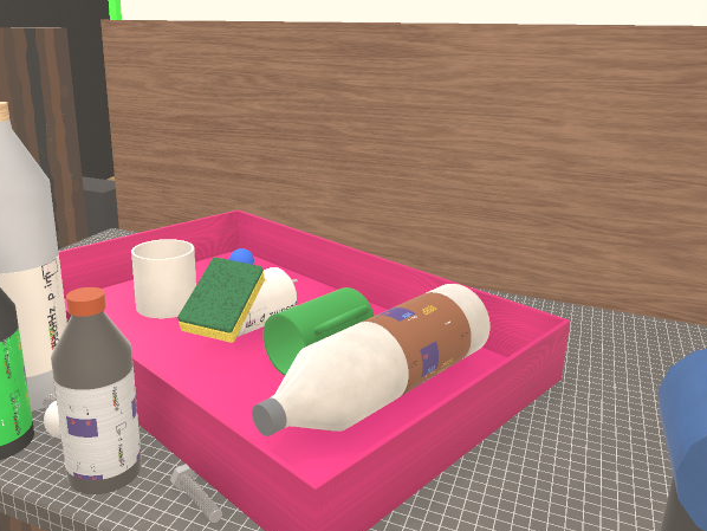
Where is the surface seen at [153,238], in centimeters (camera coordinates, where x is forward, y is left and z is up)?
(98.8, 31.6, 4.3)

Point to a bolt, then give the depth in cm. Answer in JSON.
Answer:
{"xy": [195, 492], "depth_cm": 53.4}

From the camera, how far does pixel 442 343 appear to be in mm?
698

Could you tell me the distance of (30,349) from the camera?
0.629 m

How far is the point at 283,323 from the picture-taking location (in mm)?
759

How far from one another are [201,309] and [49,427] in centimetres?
20.5

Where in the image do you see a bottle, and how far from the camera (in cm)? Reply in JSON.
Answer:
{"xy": [14, 235], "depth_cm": 58.6}

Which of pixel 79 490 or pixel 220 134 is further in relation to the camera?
pixel 220 134

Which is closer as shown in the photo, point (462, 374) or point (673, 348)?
point (462, 374)

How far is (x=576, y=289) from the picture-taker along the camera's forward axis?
3.266 feet

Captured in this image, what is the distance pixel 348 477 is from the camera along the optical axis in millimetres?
484

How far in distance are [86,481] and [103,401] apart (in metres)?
0.080

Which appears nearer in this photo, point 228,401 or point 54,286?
point 54,286

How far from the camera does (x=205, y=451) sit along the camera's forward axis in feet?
1.823

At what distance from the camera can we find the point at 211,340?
0.807 metres

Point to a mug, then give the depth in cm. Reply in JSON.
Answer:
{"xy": [312, 324], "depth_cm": 71.0}

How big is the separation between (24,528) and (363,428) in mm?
949

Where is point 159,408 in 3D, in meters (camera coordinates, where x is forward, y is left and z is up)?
(0.599, 0.184, -0.135)

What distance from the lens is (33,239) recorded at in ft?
1.970

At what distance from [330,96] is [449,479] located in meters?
0.650
